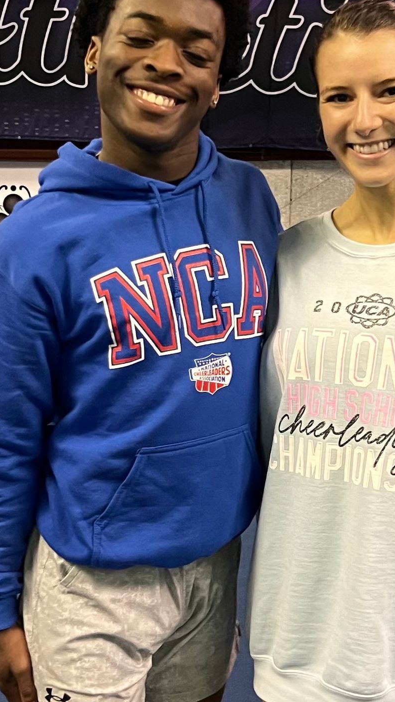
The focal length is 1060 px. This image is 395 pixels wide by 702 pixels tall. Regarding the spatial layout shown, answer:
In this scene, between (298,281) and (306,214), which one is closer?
(298,281)

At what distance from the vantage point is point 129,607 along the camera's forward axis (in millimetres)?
1405

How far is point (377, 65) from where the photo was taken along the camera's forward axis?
54.3 inches

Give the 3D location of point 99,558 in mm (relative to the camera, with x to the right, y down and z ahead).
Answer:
(-126, 267, 1362)

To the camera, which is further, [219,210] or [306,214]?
[306,214]

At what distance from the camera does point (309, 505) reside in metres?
1.43

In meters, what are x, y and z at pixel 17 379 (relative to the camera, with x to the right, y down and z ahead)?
(-0.22, 0.04, 1.32)

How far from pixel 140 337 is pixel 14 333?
0.16 meters

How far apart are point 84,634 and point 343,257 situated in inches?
24.1

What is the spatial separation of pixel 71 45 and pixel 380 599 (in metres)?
5.56

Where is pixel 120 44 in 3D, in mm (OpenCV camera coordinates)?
(-99, -396, 1372)

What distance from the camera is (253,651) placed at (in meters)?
1.54

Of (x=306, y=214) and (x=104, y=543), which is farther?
(x=306, y=214)

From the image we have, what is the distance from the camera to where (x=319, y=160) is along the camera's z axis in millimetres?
6817

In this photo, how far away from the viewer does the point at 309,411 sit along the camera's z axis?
1427 millimetres

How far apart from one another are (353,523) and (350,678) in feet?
0.71

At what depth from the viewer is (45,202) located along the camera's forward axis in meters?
1.36

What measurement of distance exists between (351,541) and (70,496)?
0.38 m

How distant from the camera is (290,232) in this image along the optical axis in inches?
61.0

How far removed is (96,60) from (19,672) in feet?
2.77

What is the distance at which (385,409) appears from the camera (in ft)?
4.55
